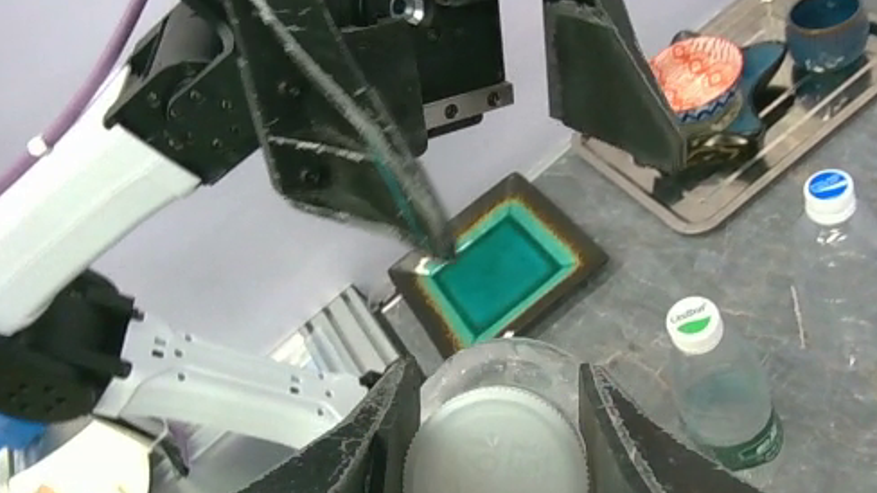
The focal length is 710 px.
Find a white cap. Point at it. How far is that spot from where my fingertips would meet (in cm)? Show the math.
Where the fingertips would meet: at (501, 378), depth ≈ 14.9 cm
White cap: at (696, 328), depth ≈ 41.6 cm
Ahead = object depth - fingertip depth = 41.6 - 14.9 = 26.7 cm
Right of the fingertips ≈ 11.2 cm
Down from the fingertips ≈ 0.8 cm
Total distance = sqrt(ahead^2 + right^2 + down^2) = sqrt(26.7^2 + 11.2^2 + 0.8^2) = 29.0 cm
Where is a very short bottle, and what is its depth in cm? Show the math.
Pixel: (719, 382)
Edge pixels: (675, 394), (763, 370)
Apparent size = sqrt((763 - 675)^2 + (394 - 370)^2) = 91 px
Actual size ≈ 5.9 cm
Distance from the camera = focal length * actual size / apparent size = 710 * 5.9 / 91 = 46.0 cm
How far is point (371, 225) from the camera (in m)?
0.217
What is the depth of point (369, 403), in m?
0.118
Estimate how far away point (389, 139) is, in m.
0.196
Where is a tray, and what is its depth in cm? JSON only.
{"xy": [807, 107], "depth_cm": 77.5}
